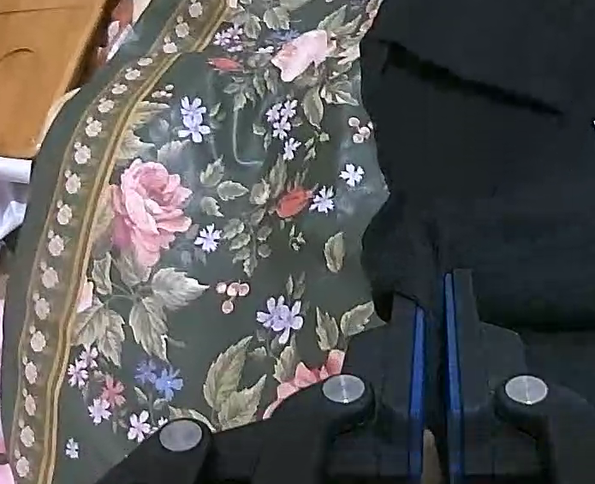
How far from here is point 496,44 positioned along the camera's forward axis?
0.240m

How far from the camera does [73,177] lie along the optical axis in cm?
29.5

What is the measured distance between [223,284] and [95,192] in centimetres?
9.5

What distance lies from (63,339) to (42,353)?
0.057 feet

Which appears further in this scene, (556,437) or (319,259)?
(319,259)

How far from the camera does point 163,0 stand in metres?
0.368

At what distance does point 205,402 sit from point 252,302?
0.181 ft

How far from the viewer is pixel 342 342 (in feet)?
0.715

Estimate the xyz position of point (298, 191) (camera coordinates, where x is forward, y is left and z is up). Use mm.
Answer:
(272, 0, 26)

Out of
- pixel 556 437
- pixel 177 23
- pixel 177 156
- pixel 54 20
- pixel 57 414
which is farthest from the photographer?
pixel 54 20

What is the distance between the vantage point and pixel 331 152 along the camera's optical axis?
0.265 m

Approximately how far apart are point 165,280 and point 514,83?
206 mm

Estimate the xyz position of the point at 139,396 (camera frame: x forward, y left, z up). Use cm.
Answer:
(25.3, 8.3, -7.9)

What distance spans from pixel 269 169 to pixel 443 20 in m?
0.127

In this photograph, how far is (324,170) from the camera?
0.864ft

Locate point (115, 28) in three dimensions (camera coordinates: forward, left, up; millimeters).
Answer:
(466, 189, 195)

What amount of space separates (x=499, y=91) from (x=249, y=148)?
0.146 m

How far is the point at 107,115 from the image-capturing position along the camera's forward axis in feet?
1.016

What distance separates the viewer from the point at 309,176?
0.888 ft

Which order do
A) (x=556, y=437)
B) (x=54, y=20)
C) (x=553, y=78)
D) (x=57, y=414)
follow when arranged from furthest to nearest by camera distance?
1. (x=54, y=20)
2. (x=57, y=414)
3. (x=553, y=78)
4. (x=556, y=437)

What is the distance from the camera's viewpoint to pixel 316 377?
21.9cm
